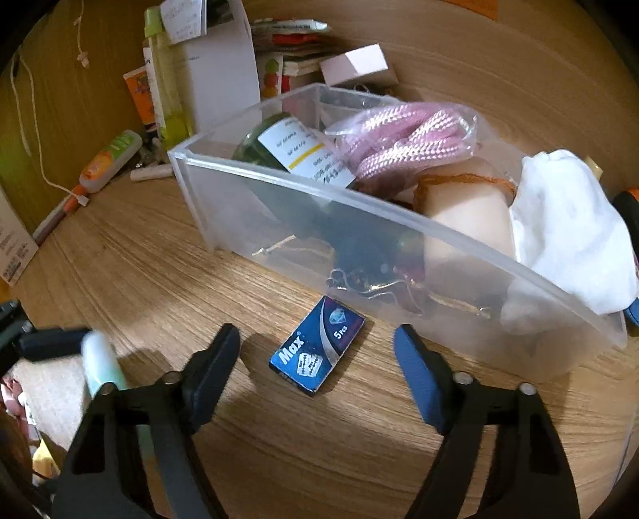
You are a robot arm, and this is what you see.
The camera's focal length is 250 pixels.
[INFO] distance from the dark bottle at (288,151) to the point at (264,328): 8.9 centimeters
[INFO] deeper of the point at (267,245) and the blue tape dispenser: not in this picture
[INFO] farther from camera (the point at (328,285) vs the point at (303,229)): the point at (328,285)
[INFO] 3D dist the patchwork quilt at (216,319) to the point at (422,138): can't see any patchwork quilt
